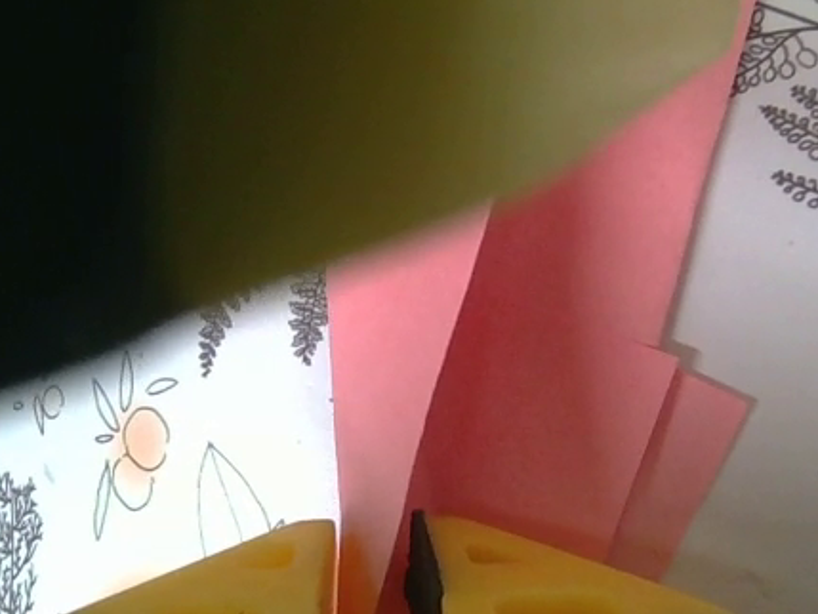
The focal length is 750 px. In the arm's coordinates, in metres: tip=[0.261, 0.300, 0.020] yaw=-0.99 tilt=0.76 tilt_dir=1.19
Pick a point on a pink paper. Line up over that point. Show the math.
Pink paper: at (700, 420)
Going straight down, the gripper lands at: (380, 549)
Offset right in the image ≈ 0.037 m
Offset up in the image ≈ 0.015 m
Image right, in the arm's axes = (cos(yaw), sin(yaw)) = (cos(-0.99), sin(-0.99)) = (0.549, -0.836)
Image up, in the arm's axes = (-sin(yaw), cos(yaw)) = (0.836, 0.549)
Move = offset right × image right + offset up × image up = 0.037 × (0.549, -0.836) + 0.015 × (0.836, 0.549) = (0.033, -0.023) m
Target = tip + move = (0.261, 0.300) + (0.033, -0.023) = (0.294, 0.277) m
Distance to move = √(0.033² + (-0.023)²) = 0.040 m
Lined up already (within 0.02 m)? 0.040 ≥ 0.02, so no
